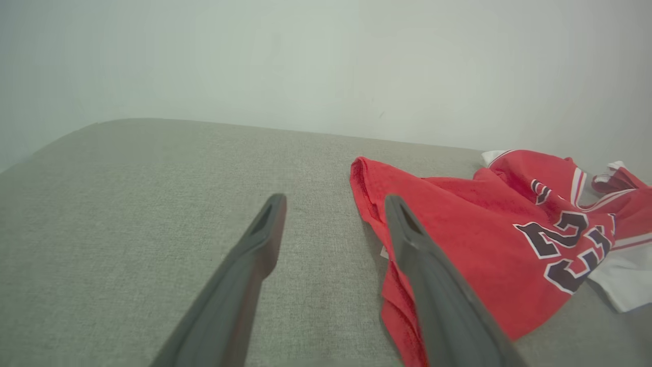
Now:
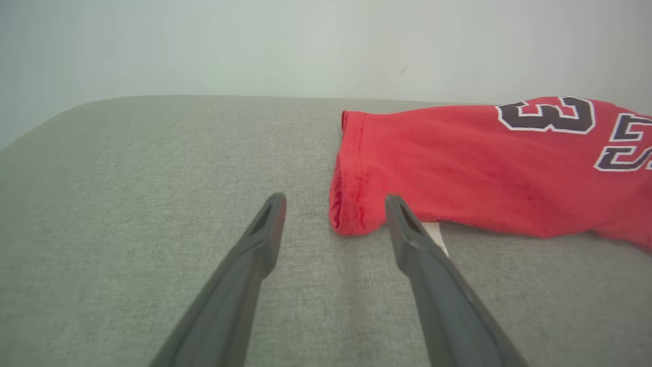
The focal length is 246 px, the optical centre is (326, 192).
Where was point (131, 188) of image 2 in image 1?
[161, 184]
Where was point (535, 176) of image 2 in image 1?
[458, 192]
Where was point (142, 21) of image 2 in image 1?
[165, 59]
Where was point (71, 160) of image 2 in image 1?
[108, 162]
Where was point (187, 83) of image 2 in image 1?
[196, 112]
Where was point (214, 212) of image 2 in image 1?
[225, 204]
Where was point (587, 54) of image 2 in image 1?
[530, 111]
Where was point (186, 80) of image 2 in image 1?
[195, 109]
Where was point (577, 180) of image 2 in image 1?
[489, 196]
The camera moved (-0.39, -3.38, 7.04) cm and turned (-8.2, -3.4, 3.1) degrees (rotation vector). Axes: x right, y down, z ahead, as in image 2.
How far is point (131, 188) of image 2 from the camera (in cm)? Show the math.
Match in image 1: (161, 184)
Lens distortion: small
With the camera's turn undone = (161, 184) rotated by (8.2, 3.4, -3.1) degrees = (178, 158)
Shift in x = 178 − 131 = 47 px
Pixels from centre = 178 − 326 = -148 px
Depth = (focal length × move right − pixels from centre × move ahead) / shift = (246 × (-0.39) − (-148) × 7.04) / 47 = (-95.94 − (-1041.92)) / 47 = 945.98 / 47 = 20.1 cm
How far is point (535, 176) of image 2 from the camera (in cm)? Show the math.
Match in image 1: (458, 192)
Lens distortion: too large to triangulate
Estimated depth ≈ 18.8 cm
